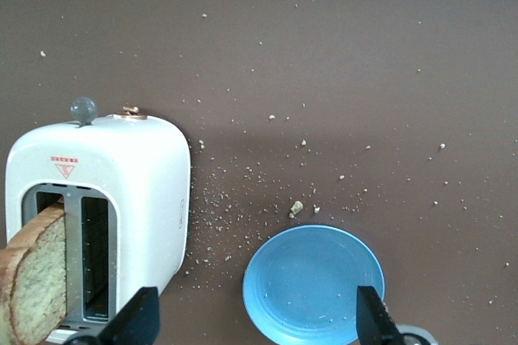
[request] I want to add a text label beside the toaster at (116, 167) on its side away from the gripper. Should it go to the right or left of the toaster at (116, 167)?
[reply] left
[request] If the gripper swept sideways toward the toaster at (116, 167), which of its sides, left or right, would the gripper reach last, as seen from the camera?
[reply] left
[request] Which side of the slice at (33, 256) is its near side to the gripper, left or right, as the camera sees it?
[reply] right
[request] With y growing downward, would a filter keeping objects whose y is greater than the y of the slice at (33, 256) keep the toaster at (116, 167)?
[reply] no
